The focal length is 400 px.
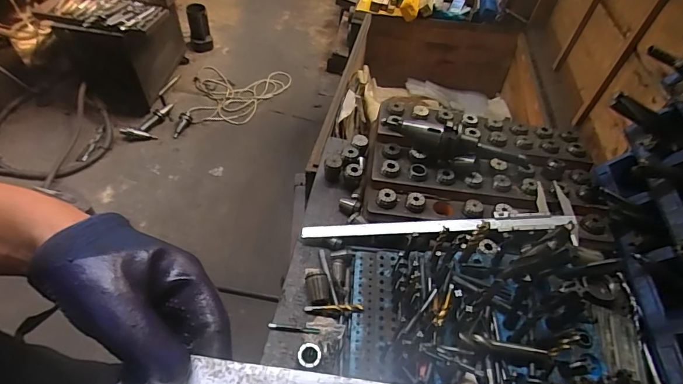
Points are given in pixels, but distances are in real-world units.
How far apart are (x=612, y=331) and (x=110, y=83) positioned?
207.5 centimetres

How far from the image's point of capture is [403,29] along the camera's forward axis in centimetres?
146.3

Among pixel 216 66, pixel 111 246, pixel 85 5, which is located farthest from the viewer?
pixel 216 66

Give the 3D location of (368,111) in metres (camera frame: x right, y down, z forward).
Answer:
(0.079, -0.238, 1.187)

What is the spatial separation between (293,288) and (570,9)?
3.751ft

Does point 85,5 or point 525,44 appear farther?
point 85,5

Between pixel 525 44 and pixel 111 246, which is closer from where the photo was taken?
pixel 111 246

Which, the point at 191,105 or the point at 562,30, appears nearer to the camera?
the point at 562,30

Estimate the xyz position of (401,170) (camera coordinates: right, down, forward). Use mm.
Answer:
(97, -36, 650)

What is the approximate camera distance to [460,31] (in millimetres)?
1406

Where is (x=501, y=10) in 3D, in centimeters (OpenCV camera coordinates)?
(54.2, -61.3, 135.2)

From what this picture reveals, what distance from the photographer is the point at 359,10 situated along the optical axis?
1525 mm

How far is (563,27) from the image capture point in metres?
1.142

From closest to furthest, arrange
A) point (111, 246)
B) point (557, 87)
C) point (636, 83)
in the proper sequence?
point (111, 246)
point (636, 83)
point (557, 87)

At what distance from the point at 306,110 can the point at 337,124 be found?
1016 mm

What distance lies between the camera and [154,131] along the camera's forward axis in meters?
1.812

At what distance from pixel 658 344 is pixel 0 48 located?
7.683 ft

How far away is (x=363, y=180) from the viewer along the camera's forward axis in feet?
2.285

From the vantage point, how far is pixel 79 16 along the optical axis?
1.550 meters

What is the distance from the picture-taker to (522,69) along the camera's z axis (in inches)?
50.89

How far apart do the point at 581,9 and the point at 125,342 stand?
128.6 centimetres

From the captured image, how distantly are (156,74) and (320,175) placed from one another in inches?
67.58

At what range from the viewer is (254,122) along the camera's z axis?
75.17 inches
